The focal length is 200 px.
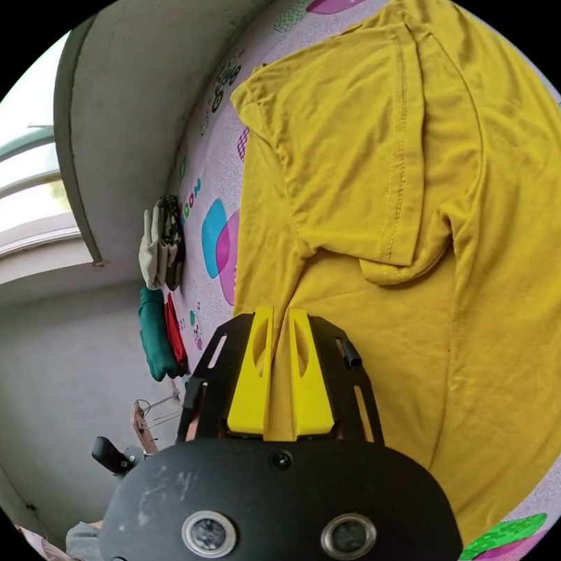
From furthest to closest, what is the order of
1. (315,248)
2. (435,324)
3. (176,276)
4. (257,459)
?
(176,276), (315,248), (435,324), (257,459)

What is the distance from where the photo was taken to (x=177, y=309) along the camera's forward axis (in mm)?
736

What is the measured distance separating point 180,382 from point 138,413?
39.9 centimetres

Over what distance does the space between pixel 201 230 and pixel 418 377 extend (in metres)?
0.447

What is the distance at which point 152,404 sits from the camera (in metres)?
1.286

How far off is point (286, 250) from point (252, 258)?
0.061 metres

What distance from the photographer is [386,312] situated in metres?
0.127

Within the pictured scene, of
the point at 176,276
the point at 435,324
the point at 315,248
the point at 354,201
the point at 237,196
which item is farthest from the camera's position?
the point at 176,276

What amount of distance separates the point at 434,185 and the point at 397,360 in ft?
0.392

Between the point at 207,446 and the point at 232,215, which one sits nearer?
the point at 207,446

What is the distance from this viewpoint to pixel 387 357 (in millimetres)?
125

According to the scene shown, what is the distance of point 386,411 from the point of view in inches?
4.77

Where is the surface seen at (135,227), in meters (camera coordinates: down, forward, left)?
(-0.316, 0.911, 0.800)

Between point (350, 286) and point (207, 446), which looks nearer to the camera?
point (207, 446)

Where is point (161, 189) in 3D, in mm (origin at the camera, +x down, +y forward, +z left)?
(-426, 755, 532)

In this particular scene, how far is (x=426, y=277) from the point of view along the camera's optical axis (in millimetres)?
104

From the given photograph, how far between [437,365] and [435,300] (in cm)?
4.3

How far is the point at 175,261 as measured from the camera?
54.9 centimetres

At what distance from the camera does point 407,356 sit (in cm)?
11.4

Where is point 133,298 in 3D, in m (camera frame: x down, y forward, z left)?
(0.122, 1.526, 1.356)

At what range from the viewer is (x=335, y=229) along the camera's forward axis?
144mm

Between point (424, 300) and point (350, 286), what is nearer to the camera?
point (424, 300)

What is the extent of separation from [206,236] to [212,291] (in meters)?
0.114
